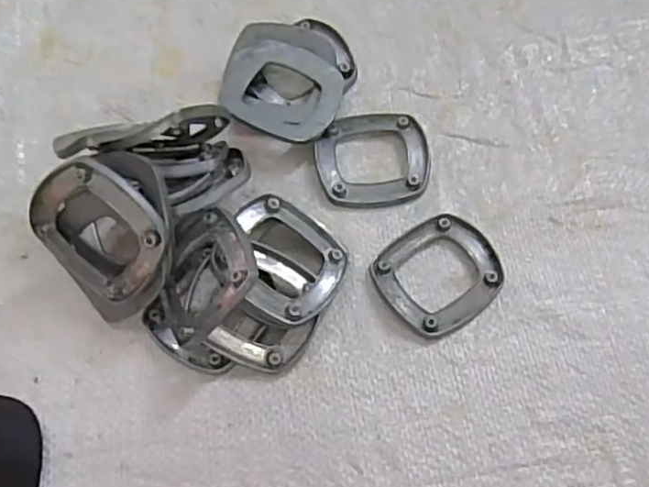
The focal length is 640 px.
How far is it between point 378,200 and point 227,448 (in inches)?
5.94

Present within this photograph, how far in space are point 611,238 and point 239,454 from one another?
0.22 meters

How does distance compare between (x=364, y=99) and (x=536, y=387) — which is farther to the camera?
(x=364, y=99)

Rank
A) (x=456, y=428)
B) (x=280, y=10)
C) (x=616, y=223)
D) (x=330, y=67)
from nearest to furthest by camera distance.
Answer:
(x=456, y=428) < (x=616, y=223) < (x=330, y=67) < (x=280, y=10)

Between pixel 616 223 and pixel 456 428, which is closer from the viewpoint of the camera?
pixel 456 428

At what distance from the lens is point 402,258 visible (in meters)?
0.33

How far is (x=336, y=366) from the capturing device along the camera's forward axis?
312mm

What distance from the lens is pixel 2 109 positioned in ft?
1.25

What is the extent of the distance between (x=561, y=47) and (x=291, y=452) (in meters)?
0.28

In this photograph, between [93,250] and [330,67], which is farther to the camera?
[330,67]

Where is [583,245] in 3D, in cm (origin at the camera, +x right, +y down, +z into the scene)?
(13.8, 0.2, 33.5)

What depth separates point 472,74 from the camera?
0.39 m

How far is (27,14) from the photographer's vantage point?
40.6 centimetres

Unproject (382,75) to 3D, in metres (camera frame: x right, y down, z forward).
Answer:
(0.035, -0.096, 0.389)

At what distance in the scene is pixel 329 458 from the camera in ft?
0.96

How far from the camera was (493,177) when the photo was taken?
1.161 feet

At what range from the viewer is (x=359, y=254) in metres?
0.34

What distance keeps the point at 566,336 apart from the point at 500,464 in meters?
0.07

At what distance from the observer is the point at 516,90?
38.3 centimetres

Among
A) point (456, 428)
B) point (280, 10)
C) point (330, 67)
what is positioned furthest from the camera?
point (280, 10)

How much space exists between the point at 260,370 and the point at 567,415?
0.15 meters

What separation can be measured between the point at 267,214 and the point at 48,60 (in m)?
0.17

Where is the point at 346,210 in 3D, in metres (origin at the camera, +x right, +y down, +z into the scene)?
(0.013, -0.016, 0.350)
